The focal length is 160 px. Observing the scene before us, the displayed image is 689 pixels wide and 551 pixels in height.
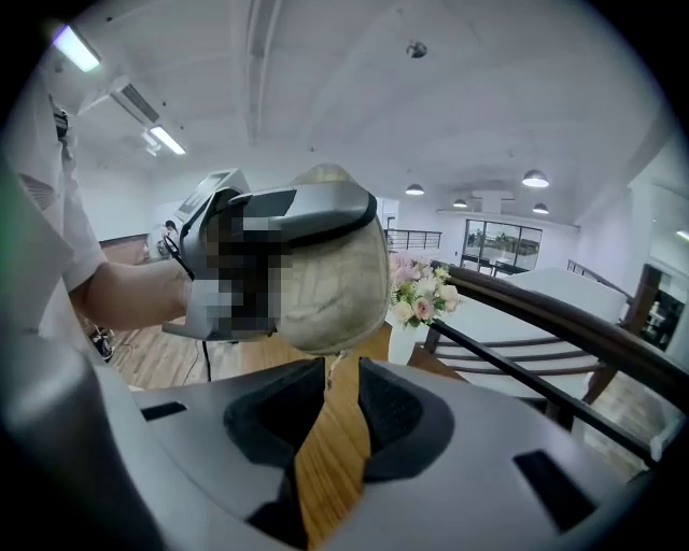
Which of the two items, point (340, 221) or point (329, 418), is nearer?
point (340, 221)

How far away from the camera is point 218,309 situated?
0.11m

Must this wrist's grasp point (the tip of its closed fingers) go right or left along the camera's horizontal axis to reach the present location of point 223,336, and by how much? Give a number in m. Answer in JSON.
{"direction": "left", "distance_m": 0.092}

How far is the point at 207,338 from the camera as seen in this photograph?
10.8 cm

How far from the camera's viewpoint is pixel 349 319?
0.10m

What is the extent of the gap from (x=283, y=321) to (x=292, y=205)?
7.7 cm

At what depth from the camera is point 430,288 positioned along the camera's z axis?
0.982 ft

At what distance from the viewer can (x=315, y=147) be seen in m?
3.07

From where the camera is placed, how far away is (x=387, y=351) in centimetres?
51.8

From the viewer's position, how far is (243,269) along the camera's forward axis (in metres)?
0.11

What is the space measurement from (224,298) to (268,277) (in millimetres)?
42

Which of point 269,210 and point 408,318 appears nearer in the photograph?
point 269,210

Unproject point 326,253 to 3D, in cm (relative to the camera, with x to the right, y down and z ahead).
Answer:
(-1.1, -1.6, 10.3)

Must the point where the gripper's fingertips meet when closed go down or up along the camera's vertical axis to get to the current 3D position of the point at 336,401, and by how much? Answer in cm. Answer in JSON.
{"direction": "down", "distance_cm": 25.5}

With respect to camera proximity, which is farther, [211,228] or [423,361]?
[423,361]

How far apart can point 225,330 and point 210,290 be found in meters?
0.04

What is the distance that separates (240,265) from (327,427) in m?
0.39

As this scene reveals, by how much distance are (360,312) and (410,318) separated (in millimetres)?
251

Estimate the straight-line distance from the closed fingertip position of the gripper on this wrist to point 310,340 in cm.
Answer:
2.2

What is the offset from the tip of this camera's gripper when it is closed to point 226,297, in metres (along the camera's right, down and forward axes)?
(-0.084, -0.039, 0.004)

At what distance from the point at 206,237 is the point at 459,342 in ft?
2.20

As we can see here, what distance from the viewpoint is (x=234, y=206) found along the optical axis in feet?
0.36

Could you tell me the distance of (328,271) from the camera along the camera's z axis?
10.1 cm

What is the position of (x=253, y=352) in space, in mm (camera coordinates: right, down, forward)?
(-315, 257, 500)

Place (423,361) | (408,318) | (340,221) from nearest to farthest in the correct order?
1. (340,221)
2. (408,318)
3. (423,361)

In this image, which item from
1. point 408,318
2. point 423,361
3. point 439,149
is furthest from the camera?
point 439,149

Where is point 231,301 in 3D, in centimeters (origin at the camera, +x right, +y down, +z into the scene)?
(-8.6, 1.8, 11.1)
